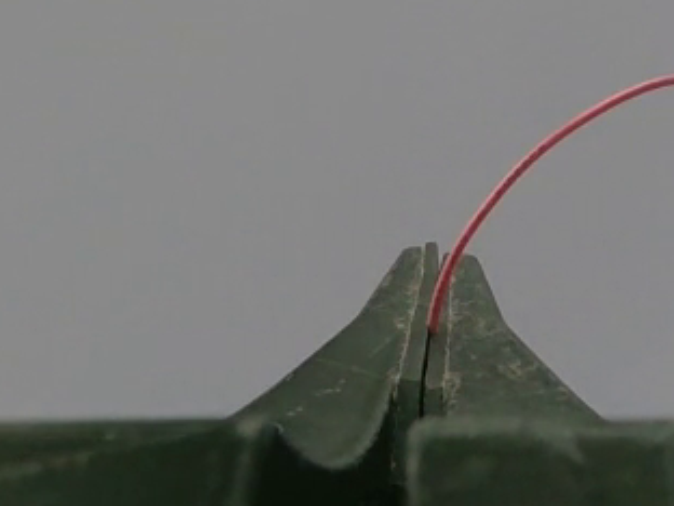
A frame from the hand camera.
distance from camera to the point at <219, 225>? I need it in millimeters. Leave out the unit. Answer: 587
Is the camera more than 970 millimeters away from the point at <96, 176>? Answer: nope
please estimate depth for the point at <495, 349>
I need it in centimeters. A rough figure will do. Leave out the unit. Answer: 10
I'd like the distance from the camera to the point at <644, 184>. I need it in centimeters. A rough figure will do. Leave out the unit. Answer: 60
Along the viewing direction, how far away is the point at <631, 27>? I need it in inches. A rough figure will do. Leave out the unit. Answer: 23
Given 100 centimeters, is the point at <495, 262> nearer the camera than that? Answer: yep
